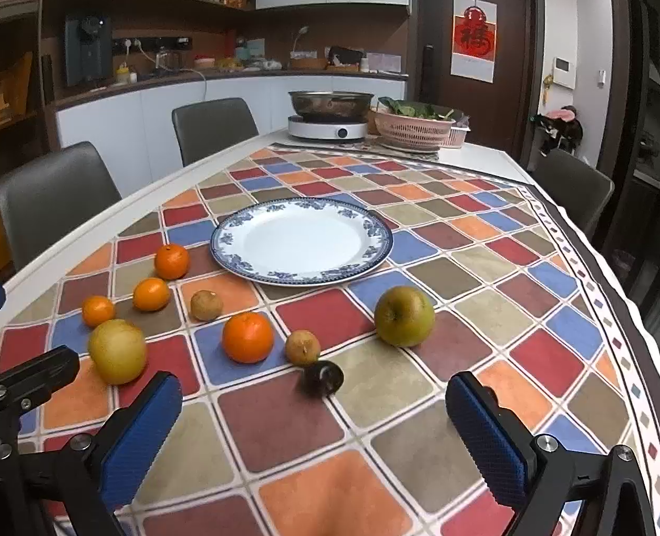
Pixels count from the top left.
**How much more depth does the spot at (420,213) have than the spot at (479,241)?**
Roughly 65 mm.

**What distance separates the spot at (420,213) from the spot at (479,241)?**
About 106 mm.

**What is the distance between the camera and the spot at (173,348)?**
About 242 mm from the camera.

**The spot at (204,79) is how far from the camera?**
Its depth is about 1291 mm.

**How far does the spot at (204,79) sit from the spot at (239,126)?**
About 533 mm.

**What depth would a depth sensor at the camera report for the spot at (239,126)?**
Its depth is about 1068 mm.

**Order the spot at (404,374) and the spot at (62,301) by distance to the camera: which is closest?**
The spot at (404,374) sits closer.

